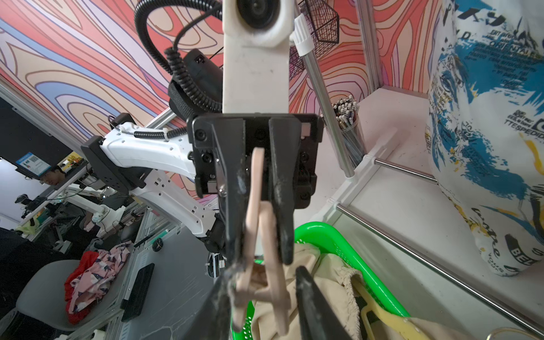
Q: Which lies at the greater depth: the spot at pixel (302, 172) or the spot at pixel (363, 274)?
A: the spot at pixel (363, 274)
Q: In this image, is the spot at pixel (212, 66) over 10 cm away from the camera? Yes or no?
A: yes
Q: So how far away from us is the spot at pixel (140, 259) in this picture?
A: 84.0 cm
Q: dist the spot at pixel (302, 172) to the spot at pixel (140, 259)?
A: 96.4 cm
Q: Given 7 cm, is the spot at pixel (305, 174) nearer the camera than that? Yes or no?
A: no
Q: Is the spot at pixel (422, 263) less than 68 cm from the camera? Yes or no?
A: yes
